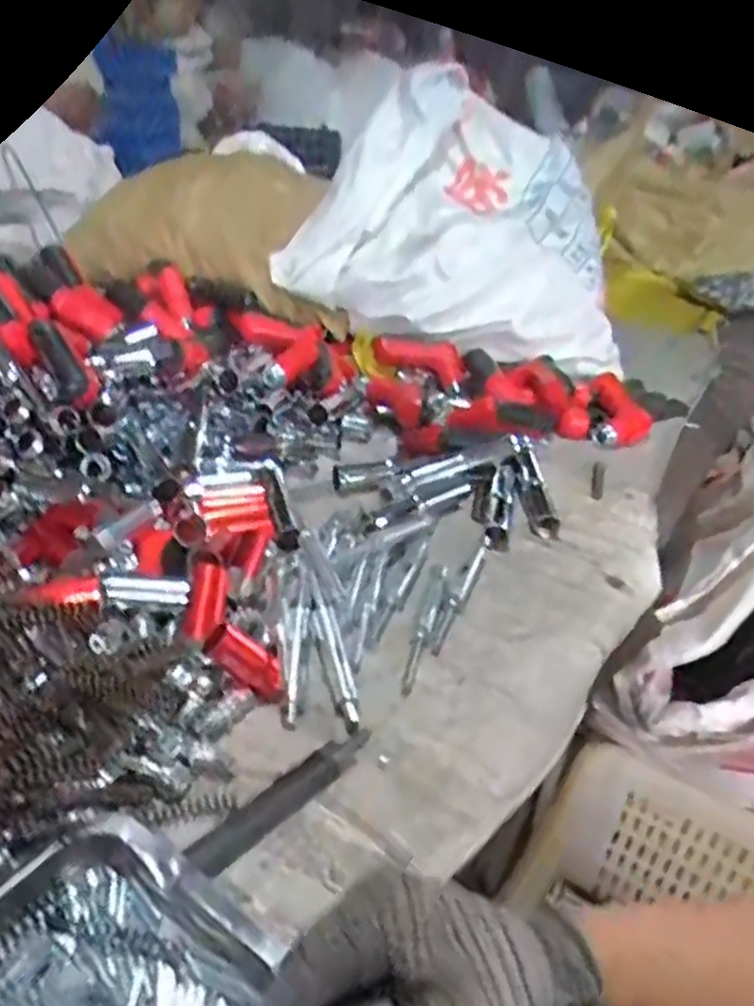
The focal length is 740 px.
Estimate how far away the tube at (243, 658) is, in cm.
54.9
